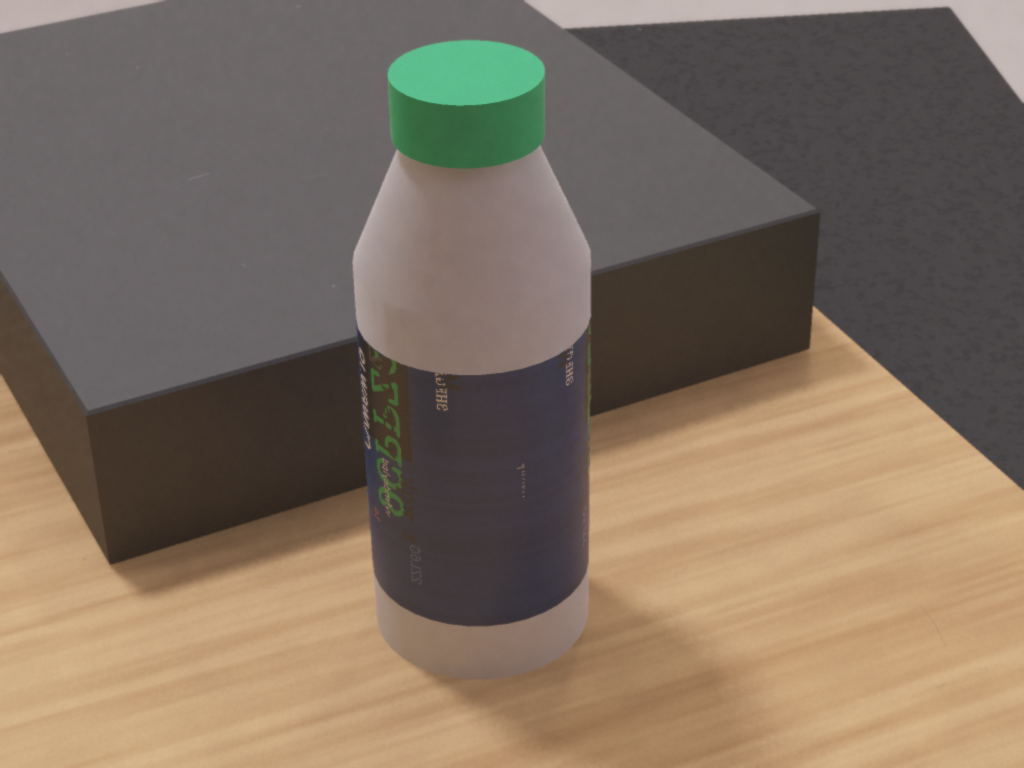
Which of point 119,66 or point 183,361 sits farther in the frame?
point 119,66

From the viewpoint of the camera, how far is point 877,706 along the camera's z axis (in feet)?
1.384

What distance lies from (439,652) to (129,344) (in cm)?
10.7

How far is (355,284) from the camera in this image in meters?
0.398

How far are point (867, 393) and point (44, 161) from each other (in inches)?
9.16

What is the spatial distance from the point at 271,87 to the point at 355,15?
0.058 metres

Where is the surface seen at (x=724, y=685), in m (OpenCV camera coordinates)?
(0.046, 0.065, 0.428)

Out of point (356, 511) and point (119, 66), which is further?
point (119, 66)

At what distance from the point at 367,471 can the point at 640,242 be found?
0.116m

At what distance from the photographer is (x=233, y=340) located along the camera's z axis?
467mm

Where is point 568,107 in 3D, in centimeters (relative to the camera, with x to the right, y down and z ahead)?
(1.6, -8.0, 57.1)

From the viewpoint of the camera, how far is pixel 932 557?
0.464 m

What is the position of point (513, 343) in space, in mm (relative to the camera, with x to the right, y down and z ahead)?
(0, -8, 386)

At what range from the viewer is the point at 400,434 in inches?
15.82

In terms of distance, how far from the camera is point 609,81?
58.6 cm

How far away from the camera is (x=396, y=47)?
0.609 m

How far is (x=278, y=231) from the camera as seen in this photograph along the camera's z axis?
0.512 metres

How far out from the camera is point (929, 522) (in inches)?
18.72

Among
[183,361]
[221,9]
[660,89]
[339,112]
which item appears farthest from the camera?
[660,89]

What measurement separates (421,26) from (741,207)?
0.152 meters

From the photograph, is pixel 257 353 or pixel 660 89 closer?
pixel 257 353

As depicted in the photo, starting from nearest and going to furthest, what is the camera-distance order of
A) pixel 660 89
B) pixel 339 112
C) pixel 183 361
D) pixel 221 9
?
1. pixel 183 361
2. pixel 339 112
3. pixel 221 9
4. pixel 660 89

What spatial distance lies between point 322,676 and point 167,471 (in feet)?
0.211
